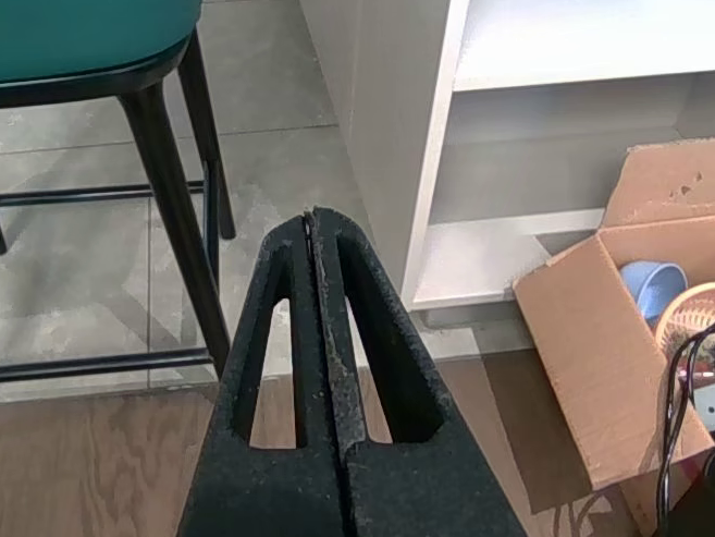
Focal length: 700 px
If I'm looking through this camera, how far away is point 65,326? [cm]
Somewhere near 102.5 centimetres.
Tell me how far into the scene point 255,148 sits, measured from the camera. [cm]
Close to 135.5 centimetres.
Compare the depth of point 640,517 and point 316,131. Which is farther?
Point 316,131 is more distant.
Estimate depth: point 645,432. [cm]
I'd estimate 75.4 centimetres.
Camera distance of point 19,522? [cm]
It's 82.0 centimetres away.
